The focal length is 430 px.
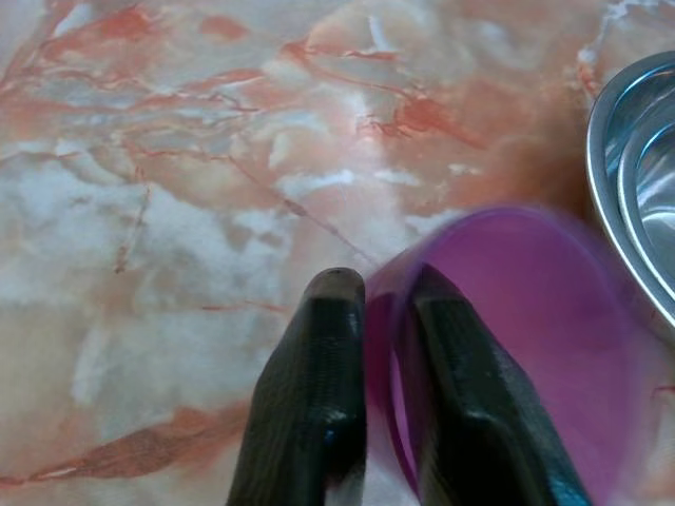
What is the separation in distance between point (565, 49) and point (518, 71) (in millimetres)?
43

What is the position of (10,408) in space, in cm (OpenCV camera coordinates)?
(-11.9, 5.6, 15.2)

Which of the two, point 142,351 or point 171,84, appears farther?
point 171,84

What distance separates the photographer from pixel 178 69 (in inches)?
9.05

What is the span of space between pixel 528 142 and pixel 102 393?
233 mm

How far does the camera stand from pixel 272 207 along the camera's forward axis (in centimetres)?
19.8

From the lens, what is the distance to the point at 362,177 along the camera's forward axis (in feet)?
0.689

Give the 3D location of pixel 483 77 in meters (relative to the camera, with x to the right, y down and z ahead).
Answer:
(0.083, -0.103, 0.250)

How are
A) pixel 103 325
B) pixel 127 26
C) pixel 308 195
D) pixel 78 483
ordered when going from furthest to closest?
pixel 127 26
pixel 308 195
pixel 103 325
pixel 78 483

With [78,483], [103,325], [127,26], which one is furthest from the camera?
[127,26]

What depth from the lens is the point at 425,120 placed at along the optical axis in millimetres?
230

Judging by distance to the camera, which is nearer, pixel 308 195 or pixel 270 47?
pixel 308 195

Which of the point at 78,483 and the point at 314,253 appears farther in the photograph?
the point at 314,253

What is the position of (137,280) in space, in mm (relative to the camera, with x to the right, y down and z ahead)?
(-85, 12, 176)

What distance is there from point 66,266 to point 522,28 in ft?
0.958

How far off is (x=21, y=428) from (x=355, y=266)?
0.452 feet

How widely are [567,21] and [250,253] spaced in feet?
0.860

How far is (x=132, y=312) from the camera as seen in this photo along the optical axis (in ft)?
0.560

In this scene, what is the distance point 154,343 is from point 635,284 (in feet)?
0.604

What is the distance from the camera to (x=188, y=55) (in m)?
0.235

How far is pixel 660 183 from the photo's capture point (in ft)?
0.715

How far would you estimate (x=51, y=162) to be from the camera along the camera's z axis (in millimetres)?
197

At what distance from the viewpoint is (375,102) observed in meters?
0.233
